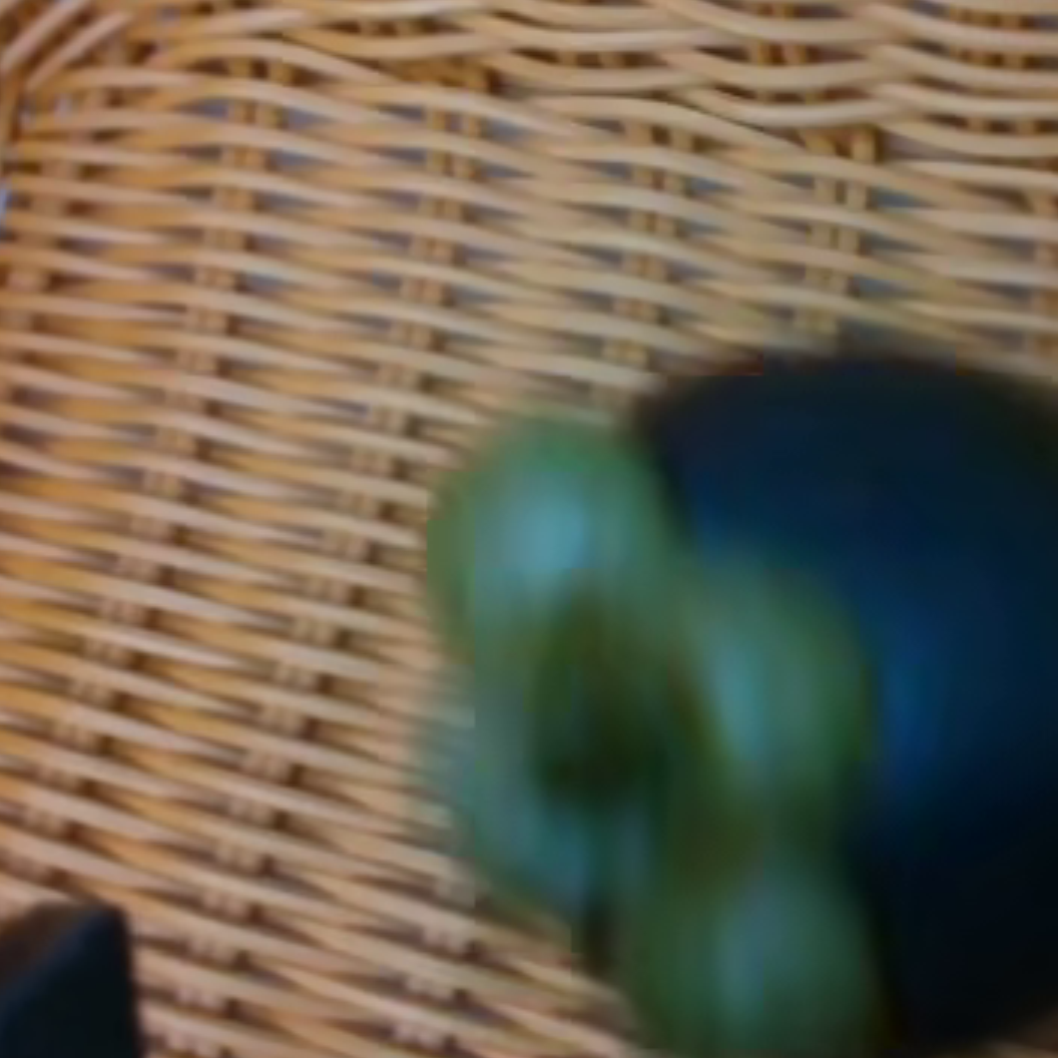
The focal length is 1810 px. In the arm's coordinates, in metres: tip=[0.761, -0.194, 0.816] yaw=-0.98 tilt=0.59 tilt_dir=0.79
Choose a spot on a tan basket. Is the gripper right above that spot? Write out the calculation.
Tan basket: at (266, 142)
Going straight down, the gripper lands at: (853, 982)
Offset right in the picture ≈ -0.072 m
Offset up in the picture ≈ 0.093 m
Picture right, in the arm's axes = (cos(yaw), sin(yaw)) = (cos(-0.98), sin(-0.98)) = (0.557, -0.830)
Picture up, in the arm's axes = (-sin(yaw), cos(yaw)) = (0.830, 0.557)
Move = offset right * picture right + offset up * picture up = -0.072 * (0.557, -0.830) + 0.093 * (0.830, 0.557) = (0.037, 0.112) m
New position = tip + move = (0.761, -0.194) + (0.037, 0.112) = (0.798, -0.082) m
Distance to move = sqrt(0.037^2 + 0.112^2) = 0.118 m
Lined up (within 0.02 m)? 0.118 >= 0.02, so no
